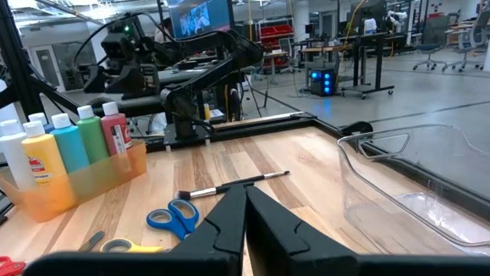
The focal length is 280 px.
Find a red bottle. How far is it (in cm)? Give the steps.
Location: (114, 119)
Opposite edges: (109, 103), (121, 152)
Span in the image = √((121 - 109)² + (152 - 103)²) = 50 px
Actual span ≈ 10.4 cm
Depth = focal length · actual span / span in the image = 280 · 10.4 / 50 = 58.2 cm
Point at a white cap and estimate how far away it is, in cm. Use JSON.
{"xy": [34, 128], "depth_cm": 45.9}
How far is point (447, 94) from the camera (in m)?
4.028
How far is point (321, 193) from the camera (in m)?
0.449
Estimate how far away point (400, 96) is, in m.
4.207
